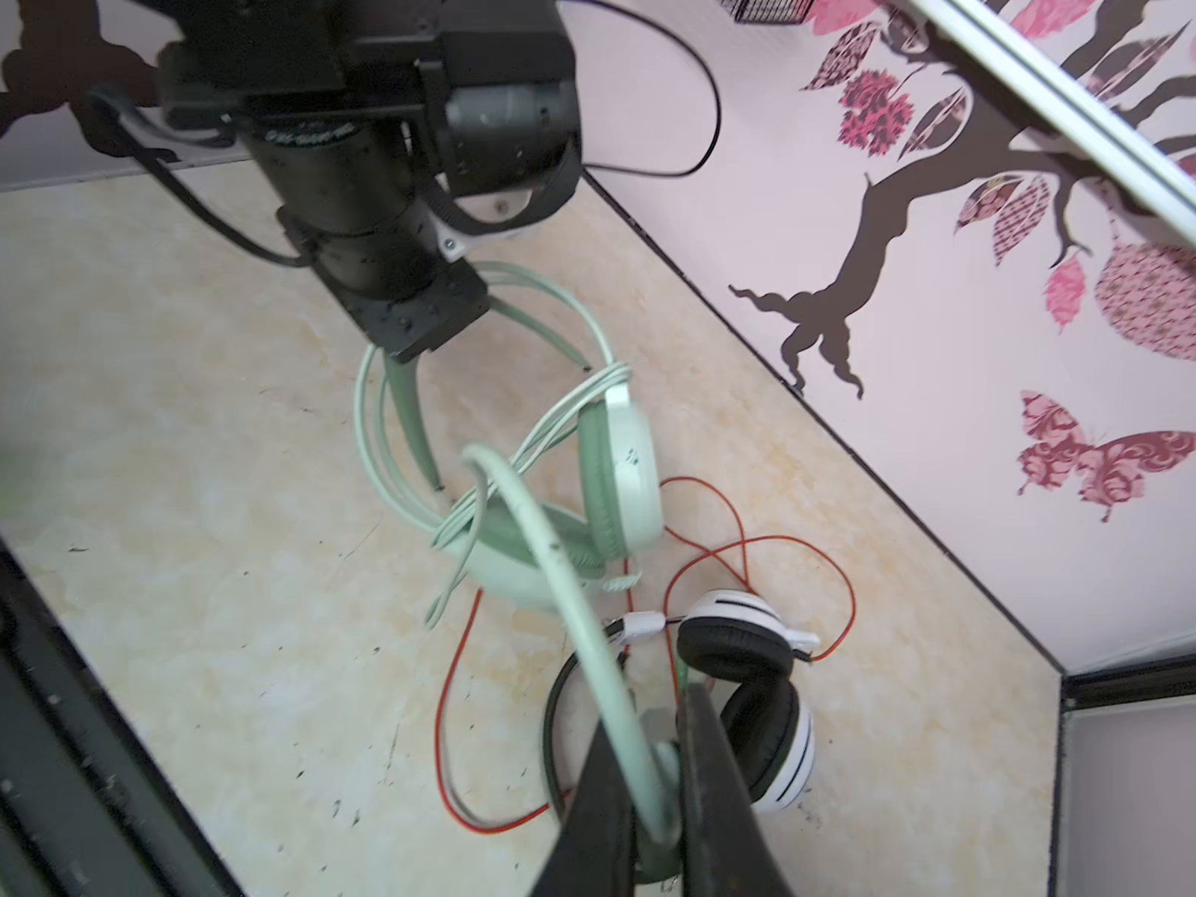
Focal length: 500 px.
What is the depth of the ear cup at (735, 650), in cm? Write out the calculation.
True size ≈ 9.6 cm
Opposite edges: (677, 643), (792, 657)
Size in the image = √((792 − 677)² + (657 − 643)²) = 116 px
Depth = focal length × true size ÷ size in the image = 500 × 9.6 ÷ 116 = 41.4 cm
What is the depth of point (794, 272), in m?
0.72
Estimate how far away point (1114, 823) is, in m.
0.58
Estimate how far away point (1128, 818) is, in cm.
57.2
